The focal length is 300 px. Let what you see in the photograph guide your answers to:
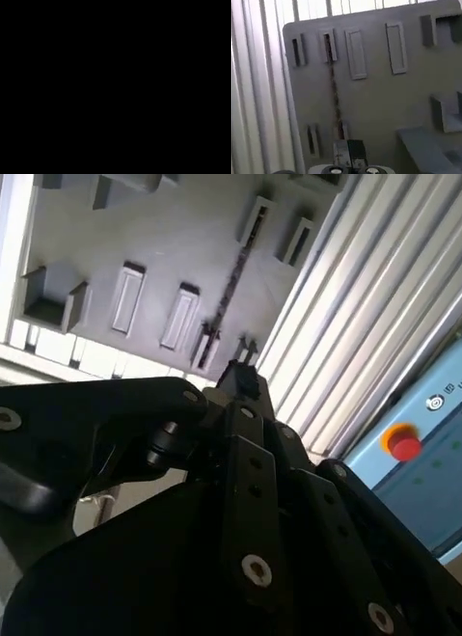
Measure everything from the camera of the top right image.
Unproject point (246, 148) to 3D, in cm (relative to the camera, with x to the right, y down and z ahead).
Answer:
(-12.5, 7.7, 36.8)

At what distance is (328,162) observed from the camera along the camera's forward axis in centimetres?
35.5

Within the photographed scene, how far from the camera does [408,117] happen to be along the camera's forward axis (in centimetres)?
36.1

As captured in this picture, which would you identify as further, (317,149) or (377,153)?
(377,153)

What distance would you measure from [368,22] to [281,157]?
0.20m

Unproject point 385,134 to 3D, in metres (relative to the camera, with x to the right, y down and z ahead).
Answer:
(0.046, 0.056, 0.365)

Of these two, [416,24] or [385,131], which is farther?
[385,131]

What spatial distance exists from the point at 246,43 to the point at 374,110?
0.17m

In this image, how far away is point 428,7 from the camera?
0.34 m

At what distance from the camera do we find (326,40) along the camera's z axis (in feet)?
1.06

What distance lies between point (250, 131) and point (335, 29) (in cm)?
16.5

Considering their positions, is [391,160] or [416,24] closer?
[416,24]

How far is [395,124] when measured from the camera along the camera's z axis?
1.188 feet

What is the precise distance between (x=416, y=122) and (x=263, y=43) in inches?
8.07

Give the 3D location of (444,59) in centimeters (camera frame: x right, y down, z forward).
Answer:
(11.3, -3.3, 34.9)

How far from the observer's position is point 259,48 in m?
0.35

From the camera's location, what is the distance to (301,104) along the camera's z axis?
0.35 metres

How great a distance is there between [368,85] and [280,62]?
0.11m

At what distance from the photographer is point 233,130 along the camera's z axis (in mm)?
365

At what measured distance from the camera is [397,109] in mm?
359

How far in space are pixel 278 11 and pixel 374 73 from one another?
13.5 centimetres
